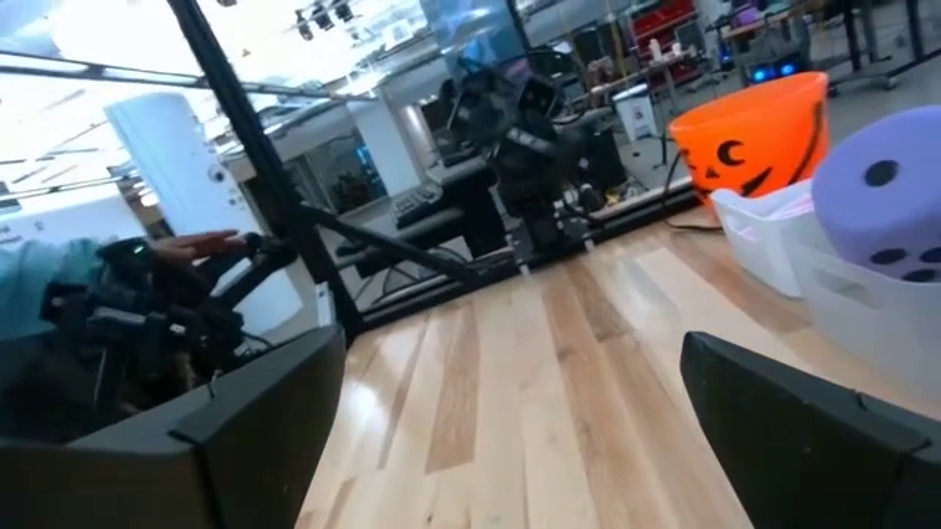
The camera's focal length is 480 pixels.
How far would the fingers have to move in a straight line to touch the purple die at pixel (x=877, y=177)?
Roughly 12.1 inches.
